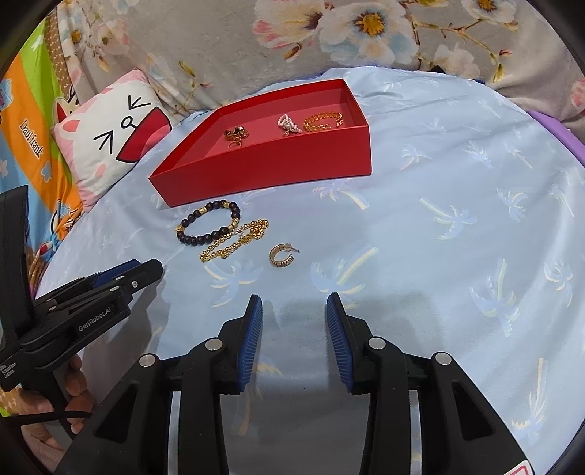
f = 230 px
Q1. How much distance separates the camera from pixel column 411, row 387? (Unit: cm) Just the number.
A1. 6.1

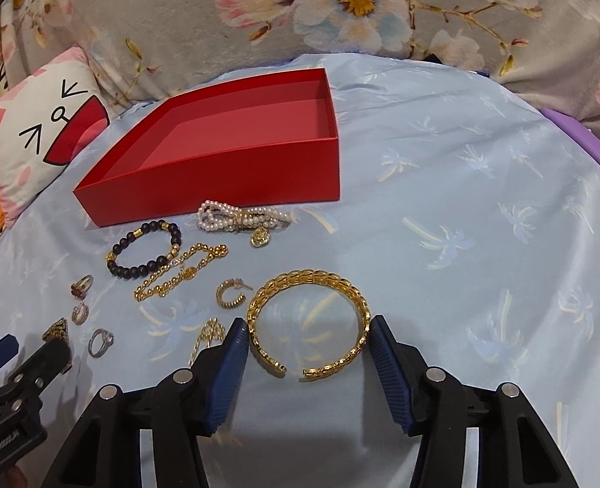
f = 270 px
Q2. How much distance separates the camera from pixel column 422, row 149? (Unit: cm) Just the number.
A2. 23.1

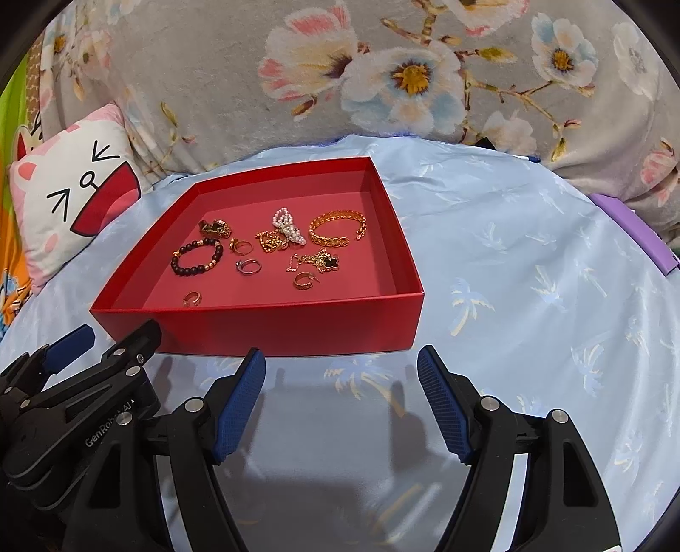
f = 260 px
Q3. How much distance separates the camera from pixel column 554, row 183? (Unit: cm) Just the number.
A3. 31.7

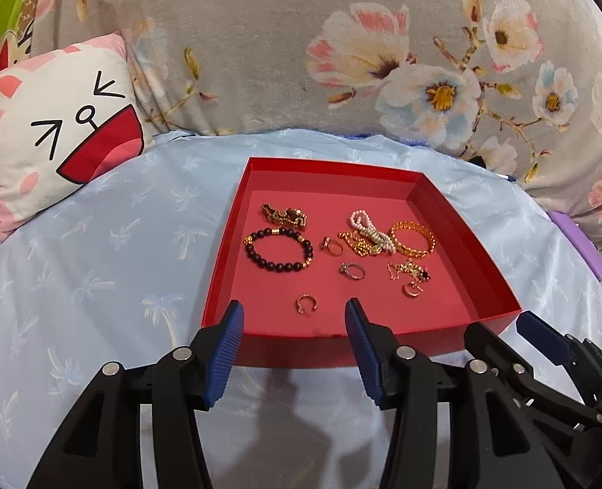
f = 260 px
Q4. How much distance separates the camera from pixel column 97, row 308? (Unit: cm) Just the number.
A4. 16.7

